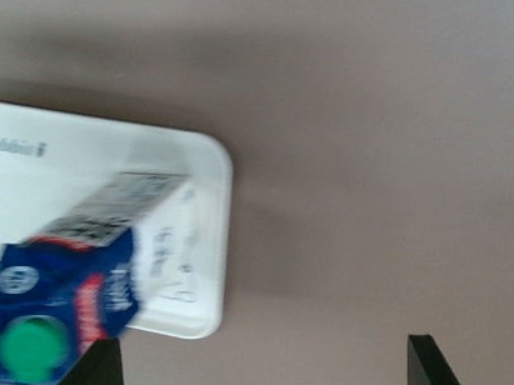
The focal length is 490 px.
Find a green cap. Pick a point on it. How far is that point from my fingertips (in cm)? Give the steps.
Where the fingertips would meet: pixel (265, 344), depth ≈ 16.4 cm
Green cap: pixel (34, 344), depth ≈ 27.0 cm
Ahead = object depth - fingertip depth = 27.0 - 16.4 = 10.6 cm
Right of the fingertips ≈ -13.7 cm
Down from the fingertips ≈ 4.0 cm
Total distance = √(ahead² + right² + down²) = √(10.6² + (-13.7)² + 4.0²) = 17.8 cm
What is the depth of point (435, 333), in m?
0.456
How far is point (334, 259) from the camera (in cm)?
45.0
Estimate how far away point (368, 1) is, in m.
0.378
